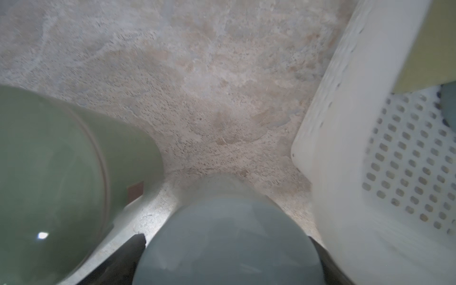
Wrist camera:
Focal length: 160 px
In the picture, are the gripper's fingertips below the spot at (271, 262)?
No.
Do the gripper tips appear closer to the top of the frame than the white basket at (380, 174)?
No.
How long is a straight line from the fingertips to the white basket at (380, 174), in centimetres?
The gap is 16.1 cm.
